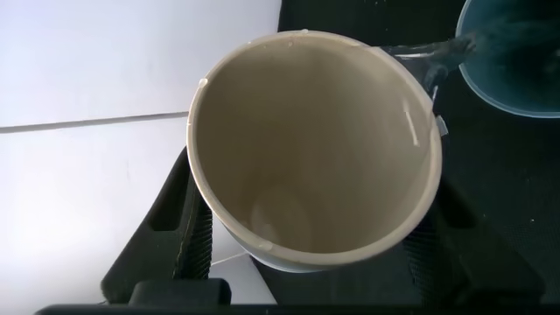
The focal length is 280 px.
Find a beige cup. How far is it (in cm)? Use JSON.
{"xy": [302, 104], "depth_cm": 12.0}
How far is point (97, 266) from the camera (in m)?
0.489
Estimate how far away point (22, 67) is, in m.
0.308
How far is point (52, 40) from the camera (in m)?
0.308
